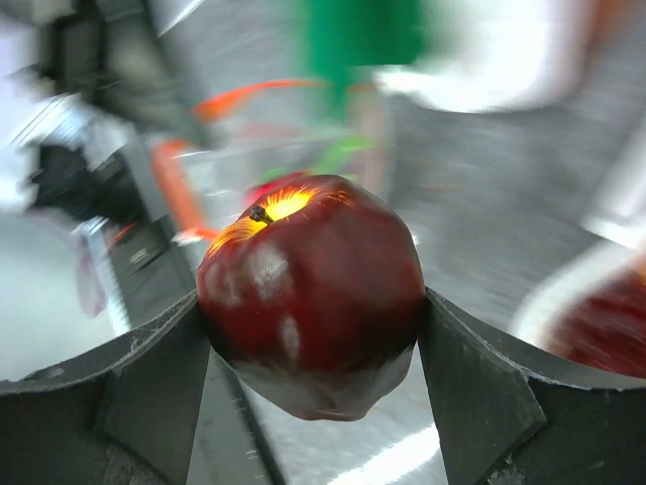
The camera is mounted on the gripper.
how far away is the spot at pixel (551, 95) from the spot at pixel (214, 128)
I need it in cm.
33.2

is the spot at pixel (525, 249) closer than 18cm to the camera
nope

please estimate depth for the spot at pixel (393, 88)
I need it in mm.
452

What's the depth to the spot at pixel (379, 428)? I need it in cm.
38.9

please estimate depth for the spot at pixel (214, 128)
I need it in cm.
25.4

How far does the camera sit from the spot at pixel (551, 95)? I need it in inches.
15.2

